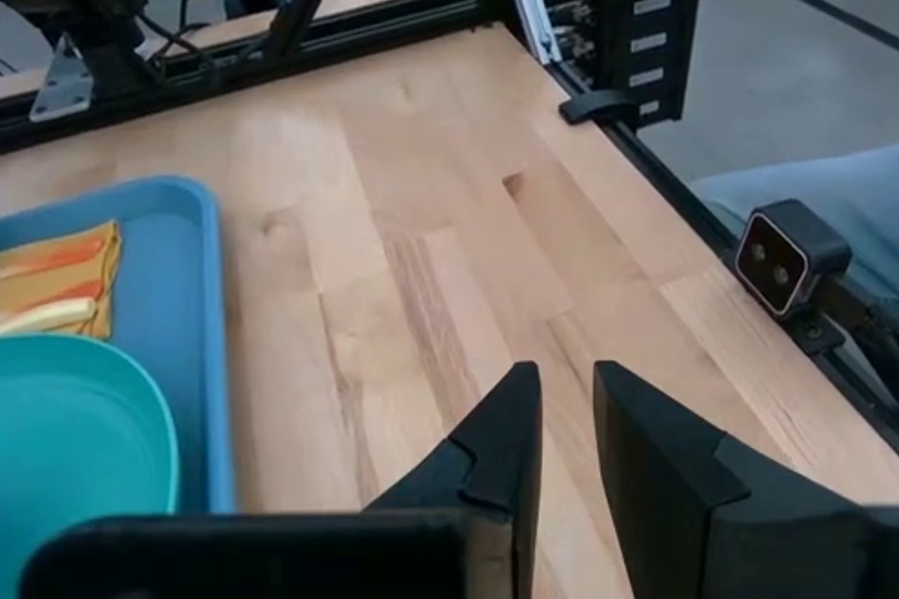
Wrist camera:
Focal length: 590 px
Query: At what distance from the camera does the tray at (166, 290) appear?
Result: 38.0 centimeters
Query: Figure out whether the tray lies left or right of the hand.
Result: left
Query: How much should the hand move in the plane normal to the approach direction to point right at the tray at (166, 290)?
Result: left 23.1 centimeters and down 8.2 centimeters
